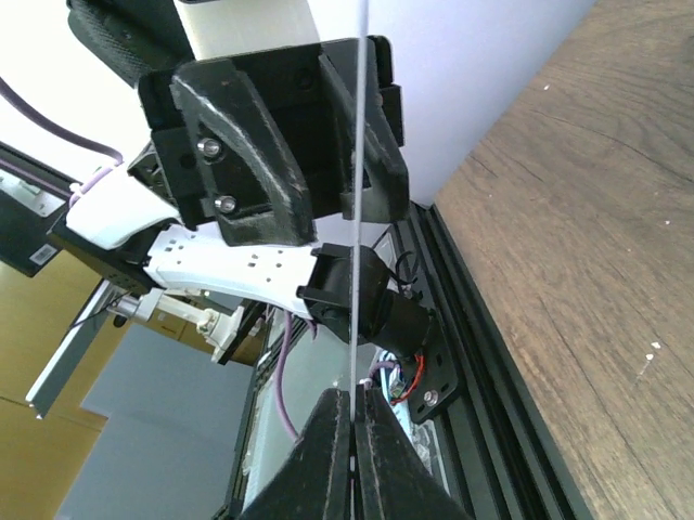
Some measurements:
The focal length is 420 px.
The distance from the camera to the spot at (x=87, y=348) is 80.7 centimetres.
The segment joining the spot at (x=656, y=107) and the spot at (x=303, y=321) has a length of 71.4 centimetres.
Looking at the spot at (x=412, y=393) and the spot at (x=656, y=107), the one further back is the spot at (x=412, y=393).
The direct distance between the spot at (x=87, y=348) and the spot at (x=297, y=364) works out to 40.6 centimetres.
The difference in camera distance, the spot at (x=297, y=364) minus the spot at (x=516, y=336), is 44.6 centimetres.
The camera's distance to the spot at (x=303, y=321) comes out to 91.6 centimetres.
